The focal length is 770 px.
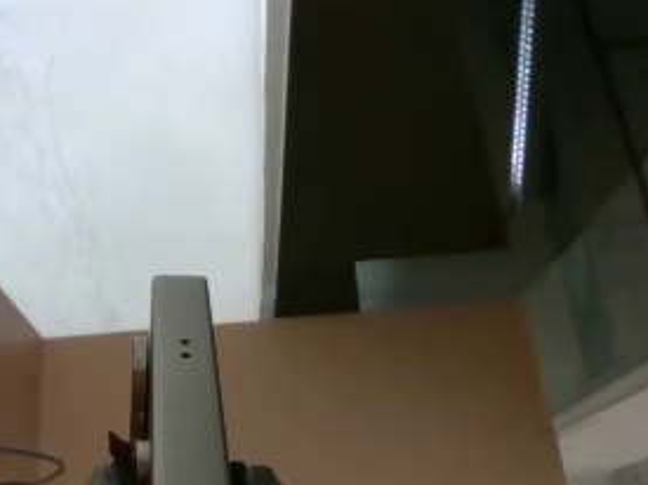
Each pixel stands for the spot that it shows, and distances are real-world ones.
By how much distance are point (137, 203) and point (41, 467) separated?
0.544m

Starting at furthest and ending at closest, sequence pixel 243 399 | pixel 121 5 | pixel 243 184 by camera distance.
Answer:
pixel 243 399 → pixel 243 184 → pixel 121 5

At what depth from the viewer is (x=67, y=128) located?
681 millimetres

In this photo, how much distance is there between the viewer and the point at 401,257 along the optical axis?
129.8cm

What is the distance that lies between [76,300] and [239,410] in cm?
29.4

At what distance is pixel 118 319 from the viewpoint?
3.859ft

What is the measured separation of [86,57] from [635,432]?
2.570 meters

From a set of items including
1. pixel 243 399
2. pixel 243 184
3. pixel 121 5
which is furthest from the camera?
pixel 243 399

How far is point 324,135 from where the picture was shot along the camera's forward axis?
1083 millimetres

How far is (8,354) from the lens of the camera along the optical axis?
1018mm

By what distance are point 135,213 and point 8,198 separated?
0.468ft

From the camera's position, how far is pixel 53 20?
1.801 feet

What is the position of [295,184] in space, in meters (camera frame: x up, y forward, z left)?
(0.083, 1.098, 0.045)

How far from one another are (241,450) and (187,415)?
42.43 inches

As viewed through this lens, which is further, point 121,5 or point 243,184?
point 243,184

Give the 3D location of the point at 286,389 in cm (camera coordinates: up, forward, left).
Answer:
(-22.2, 116.5, 6.2)

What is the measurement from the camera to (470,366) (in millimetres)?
1192

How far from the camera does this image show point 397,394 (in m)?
1.168

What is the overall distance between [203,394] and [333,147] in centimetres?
102.6

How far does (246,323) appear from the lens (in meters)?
1.216

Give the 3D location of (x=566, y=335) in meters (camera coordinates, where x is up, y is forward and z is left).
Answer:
(-0.356, 3.108, -0.911)

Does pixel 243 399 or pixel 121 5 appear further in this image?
pixel 243 399
